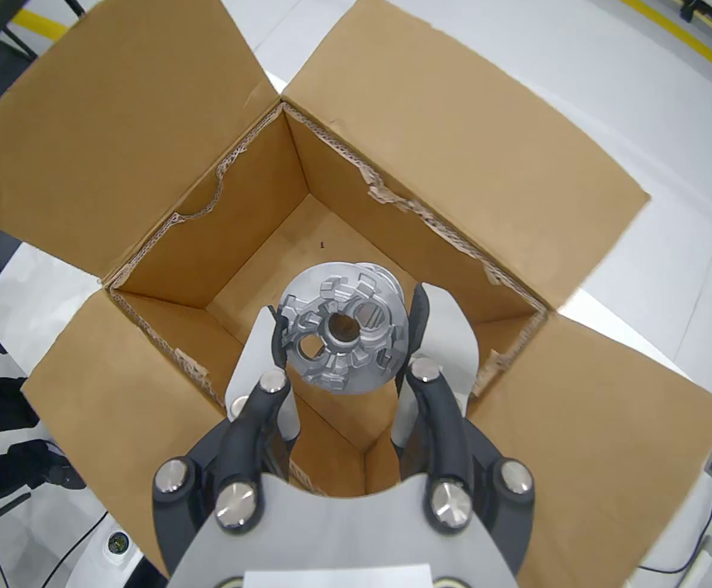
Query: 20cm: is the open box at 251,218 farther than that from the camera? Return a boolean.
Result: true
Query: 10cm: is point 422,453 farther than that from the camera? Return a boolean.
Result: false
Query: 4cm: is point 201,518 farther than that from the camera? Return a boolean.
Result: true
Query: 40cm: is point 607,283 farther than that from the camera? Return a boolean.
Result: true
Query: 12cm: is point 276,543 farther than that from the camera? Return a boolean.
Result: false
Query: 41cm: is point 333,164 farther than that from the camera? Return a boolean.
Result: false
